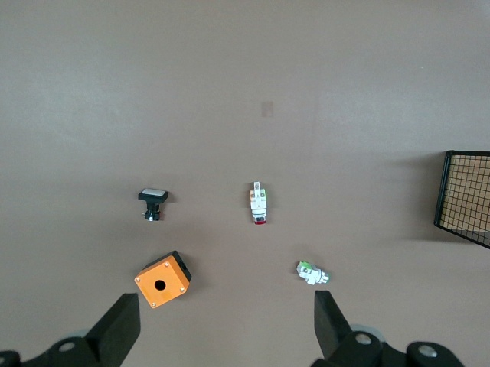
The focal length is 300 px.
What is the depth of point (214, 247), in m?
0.618
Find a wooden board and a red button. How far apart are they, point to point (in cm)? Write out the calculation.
Wooden board: at (468, 198), depth ≈ 56.6 cm
Red button: at (259, 204), depth ≈ 57.0 cm
Difference across the image ≈ 40.2 cm
Depth difference = 57.0 − 56.6 = 0.4 cm
Distance = √(difference across the image² + depth difference²) = √(40.2² + 0.4²) = 40.2 cm
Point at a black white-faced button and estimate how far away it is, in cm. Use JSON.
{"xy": [152, 201], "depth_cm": 57.0}
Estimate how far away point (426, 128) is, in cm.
58.5
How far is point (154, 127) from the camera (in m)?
0.583
